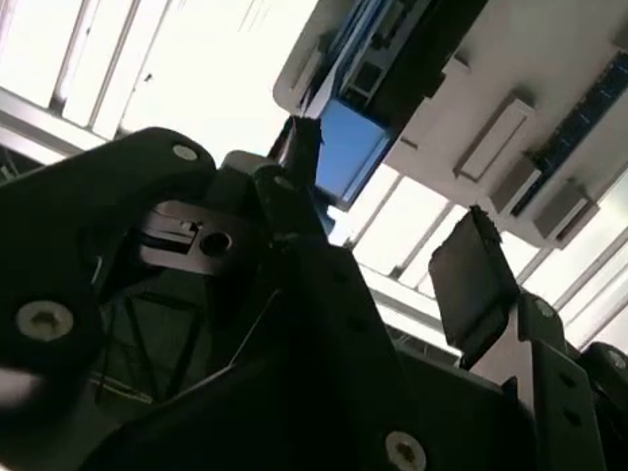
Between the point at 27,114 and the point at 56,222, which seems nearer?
the point at 56,222

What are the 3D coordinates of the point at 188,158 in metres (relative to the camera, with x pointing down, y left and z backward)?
(-0.015, 0.024, -0.103)

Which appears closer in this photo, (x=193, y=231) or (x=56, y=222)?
(x=56, y=222)

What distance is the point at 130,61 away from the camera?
30.9 centimetres

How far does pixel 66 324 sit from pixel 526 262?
34.9cm

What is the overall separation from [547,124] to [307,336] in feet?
0.908

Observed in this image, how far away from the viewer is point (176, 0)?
0.291m

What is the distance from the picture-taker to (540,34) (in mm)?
279

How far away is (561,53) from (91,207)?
0.918 ft

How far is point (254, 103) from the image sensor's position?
317 mm

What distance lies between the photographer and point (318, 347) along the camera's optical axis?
7.6 cm

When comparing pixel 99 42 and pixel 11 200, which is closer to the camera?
pixel 11 200

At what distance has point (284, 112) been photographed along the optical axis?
32.0 centimetres

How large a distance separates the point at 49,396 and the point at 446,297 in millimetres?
100

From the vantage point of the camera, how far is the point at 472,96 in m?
0.298

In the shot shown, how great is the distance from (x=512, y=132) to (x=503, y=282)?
0.673ft

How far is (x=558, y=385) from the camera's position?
87 millimetres

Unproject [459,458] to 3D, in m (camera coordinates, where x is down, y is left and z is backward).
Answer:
(0.031, -0.020, -0.074)

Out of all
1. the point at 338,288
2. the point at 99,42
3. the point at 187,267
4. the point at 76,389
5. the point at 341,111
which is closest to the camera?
the point at 76,389

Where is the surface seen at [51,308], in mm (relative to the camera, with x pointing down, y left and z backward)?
(9, 31, -66)

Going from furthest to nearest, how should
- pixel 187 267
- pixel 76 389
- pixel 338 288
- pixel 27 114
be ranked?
pixel 27 114 > pixel 187 267 > pixel 338 288 > pixel 76 389

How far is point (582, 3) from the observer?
0.270 metres

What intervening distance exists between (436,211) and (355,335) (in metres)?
0.283
